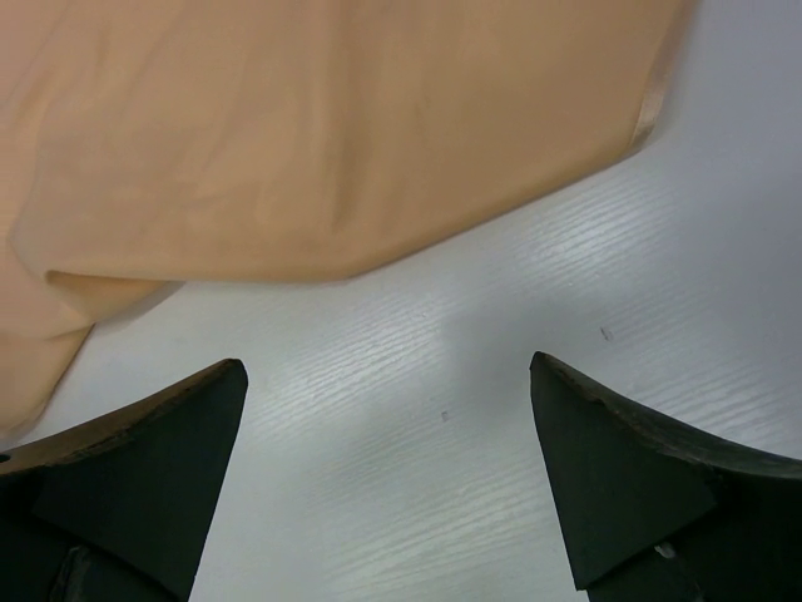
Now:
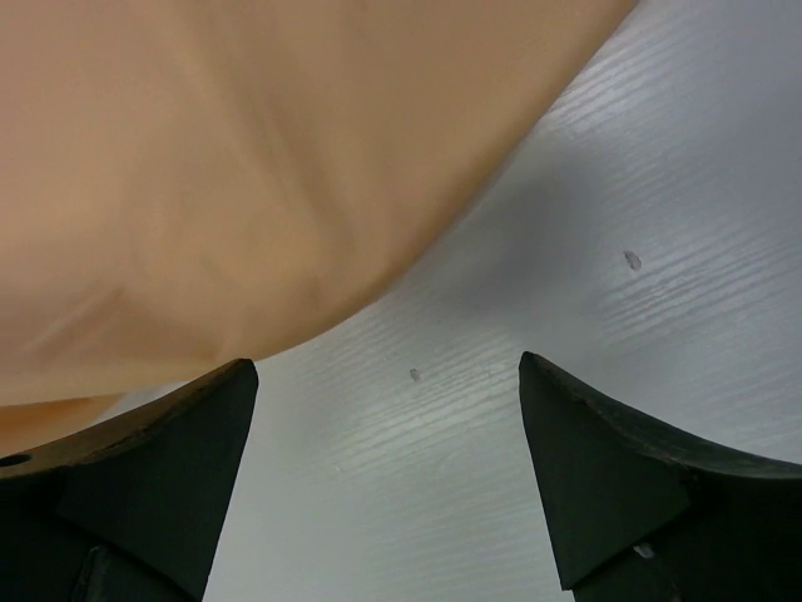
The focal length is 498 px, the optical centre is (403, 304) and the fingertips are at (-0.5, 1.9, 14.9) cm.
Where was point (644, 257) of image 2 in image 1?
[615, 333]
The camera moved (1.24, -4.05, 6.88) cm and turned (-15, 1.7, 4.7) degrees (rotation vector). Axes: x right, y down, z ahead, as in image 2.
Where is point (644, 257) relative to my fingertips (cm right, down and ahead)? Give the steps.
Match in image 1: (615, 333)
Lens distortion: small
Corrected for the turn = (615, 333) rotated by (15, -1.7, -4.7) degrees = (599, 184)
Disparity in y = 184 − 257 = -73 px
Pixels from centre = 184 − 304 = -120 px
Depth = (focal length × move down − pixels from centre × move ahead) / disparity = (498 × (-4.05) − (-120) × 6.88) / (-73) = (-2016.9 − (-825.6)) / (-73) = -1191.3 / (-73) = 16.3 cm
Right of the camera = (x − centre x) × depth / focal length = (644 − 403) × 16.3 / 498 = 7.9 cm
Down from the camera = (y − centre y) × depth / focal length = (257 − 304) × 16.3 / 498 = -1.5 cm
From the fingertips = (right, down, depth) − fingertips = (7.9, -1.5, 16.3) − (-0.5, 1.9, 14.9) = (8.4, -3.4, 1.4) cm
Between the fingers? no
